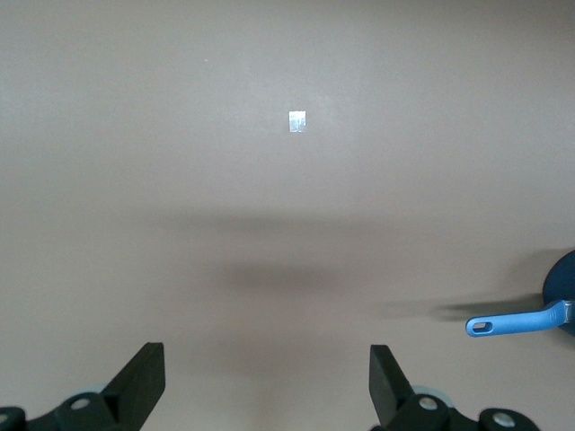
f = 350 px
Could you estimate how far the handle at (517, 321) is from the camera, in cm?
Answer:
about 47.8cm
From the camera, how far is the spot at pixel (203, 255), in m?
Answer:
about 0.560m
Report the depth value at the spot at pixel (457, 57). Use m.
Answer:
about 0.509m
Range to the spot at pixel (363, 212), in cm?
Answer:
about 55.0cm
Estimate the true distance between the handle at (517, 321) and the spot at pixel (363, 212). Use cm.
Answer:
about 26.1cm
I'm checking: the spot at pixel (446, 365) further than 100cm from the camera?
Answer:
no
